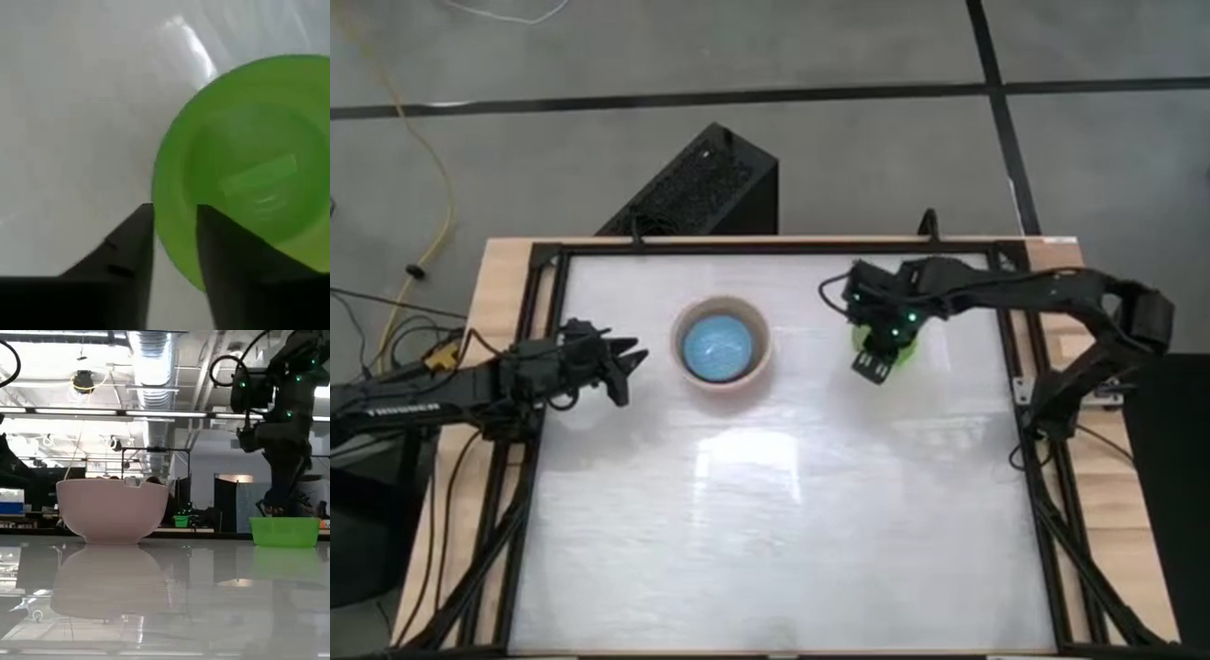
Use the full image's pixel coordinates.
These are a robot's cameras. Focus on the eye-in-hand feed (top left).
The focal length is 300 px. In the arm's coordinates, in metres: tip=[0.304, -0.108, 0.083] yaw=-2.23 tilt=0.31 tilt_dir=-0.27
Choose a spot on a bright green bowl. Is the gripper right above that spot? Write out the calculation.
Bright green bowl: pixel (289, 157)
Spot straight below the gripper: (174, 183)
Offset right in the picture ~ 0.066 m
Offset up in the picture ~ 0.019 m
Picture right, in the arm's axes = (cos(yaw), sin(yaw)) = (cos(-2.23), sin(-2.23)) = (-0.612, -0.790)
Picture up, in the arm's axes = (-sin(yaw), cos(yaw)) = (0.790, -0.612)
Move = offset right * picture right + offset up * picture up = 0.066 * (-0.612, -0.790) + 0.019 * (0.790, -0.612) = (-0.025, -0.064) m
Target = tip + move = (0.304, -0.108) + (-0.025, -0.064) = (0.279, -0.172) m
Length of the move = sqrt((-0.025)**2 + (-0.064)**2) = 0.069 m
Lined up (within 0.02 m)? 0.069 >= 0.02, so no
